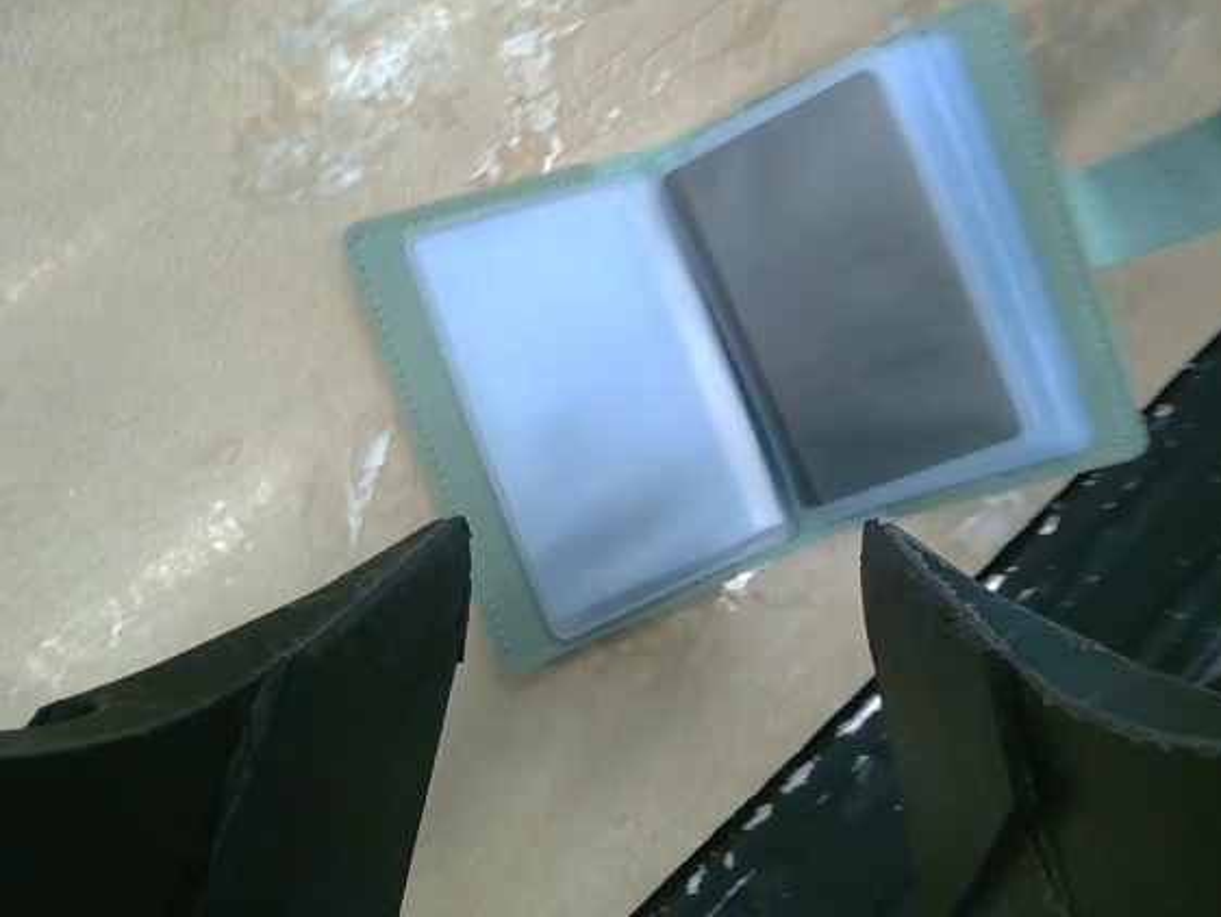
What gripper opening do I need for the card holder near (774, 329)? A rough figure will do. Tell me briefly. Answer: About 100 millimetres.
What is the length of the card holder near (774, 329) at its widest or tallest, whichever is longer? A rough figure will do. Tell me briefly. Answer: It comes to about 148 millimetres.
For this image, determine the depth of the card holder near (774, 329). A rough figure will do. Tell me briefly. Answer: I'd estimate 190 millimetres.
